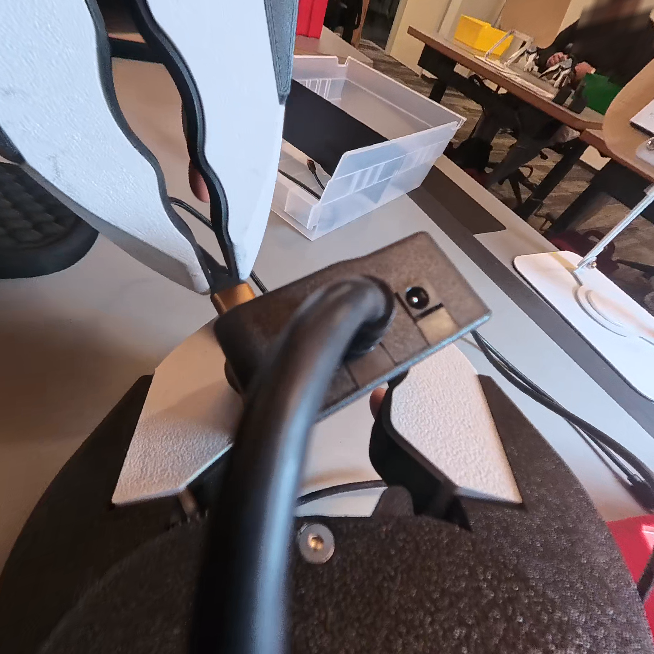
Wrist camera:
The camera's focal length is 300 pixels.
Please report the distance between the lens and point (x=620, y=482). Answer in m. Number only. 0.255
What's the depth to point (x=526, y=478) in m? Number only. 0.064
At what distance from the camera does point (x=62, y=177) appear in m? Number only. 0.069
Point (x=559, y=270) vs point (x=191, y=110): is the first one nearer the camera? no
What's the camera depth reading for point (x=213, y=350) in m? Number only. 0.098
Let me know the depth of point (x=418, y=415). Answer in m. Number only. 0.077
I want to know how far point (x=559, y=270) is from point (x=620, y=482). Answer in m. Number only. 0.292
